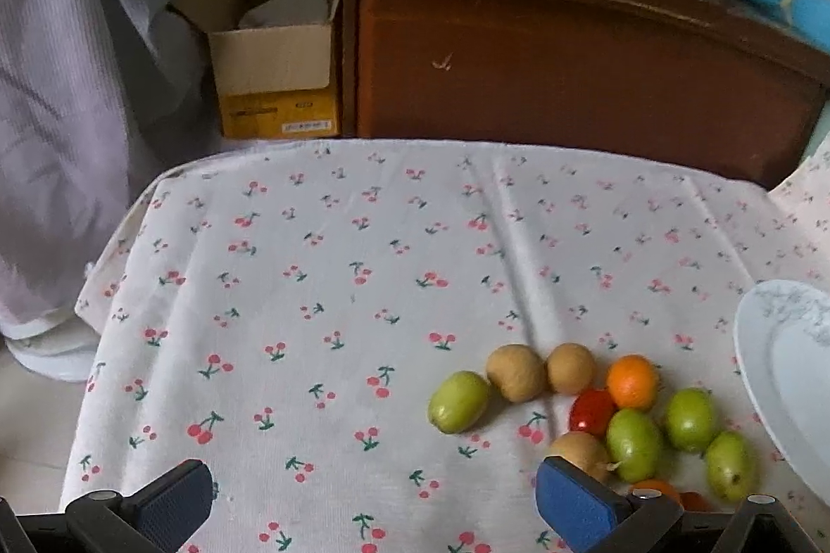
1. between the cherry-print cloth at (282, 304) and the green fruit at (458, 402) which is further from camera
The cherry-print cloth, it's more distant.
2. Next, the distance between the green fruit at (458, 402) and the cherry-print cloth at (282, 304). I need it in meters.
Looks like 0.117 m.
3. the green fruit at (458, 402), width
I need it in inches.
I'd estimate 1.2 in.
